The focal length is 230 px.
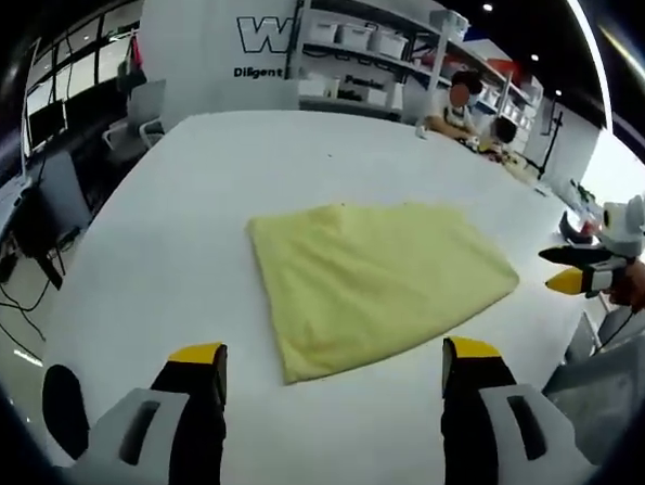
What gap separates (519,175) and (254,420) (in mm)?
1543

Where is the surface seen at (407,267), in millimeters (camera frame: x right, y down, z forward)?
(105, 31, 272)

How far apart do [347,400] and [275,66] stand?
277.9 cm

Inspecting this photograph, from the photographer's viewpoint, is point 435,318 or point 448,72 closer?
point 435,318

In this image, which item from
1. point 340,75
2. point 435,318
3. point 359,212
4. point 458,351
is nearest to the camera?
point 458,351

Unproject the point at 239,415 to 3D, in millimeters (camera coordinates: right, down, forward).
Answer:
(-65, 133, 132)

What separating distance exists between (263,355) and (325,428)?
8.1 centimetres

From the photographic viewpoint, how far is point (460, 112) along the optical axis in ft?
4.048

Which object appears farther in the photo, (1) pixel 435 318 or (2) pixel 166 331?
(1) pixel 435 318

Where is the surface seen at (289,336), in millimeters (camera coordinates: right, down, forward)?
(-29, 82, 188)

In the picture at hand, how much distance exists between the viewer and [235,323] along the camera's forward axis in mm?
192

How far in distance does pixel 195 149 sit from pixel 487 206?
0.756m

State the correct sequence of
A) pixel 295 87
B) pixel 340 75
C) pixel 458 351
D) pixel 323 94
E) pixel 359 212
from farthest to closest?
pixel 340 75
pixel 323 94
pixel 295 87
pixel 359 212
pixel 458 351

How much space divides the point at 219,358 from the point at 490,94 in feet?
12.657

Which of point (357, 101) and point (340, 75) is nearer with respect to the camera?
point (357, 101)

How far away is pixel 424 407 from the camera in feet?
0.487

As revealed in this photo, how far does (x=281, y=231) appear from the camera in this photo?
29.0cm

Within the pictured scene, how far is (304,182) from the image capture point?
40.0 cm

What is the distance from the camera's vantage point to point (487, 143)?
1.037 metres

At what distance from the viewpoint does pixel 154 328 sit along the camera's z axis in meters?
0.168

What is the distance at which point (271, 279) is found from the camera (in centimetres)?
23.0

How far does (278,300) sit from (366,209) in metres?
0.208

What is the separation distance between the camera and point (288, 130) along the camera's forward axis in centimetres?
65.0
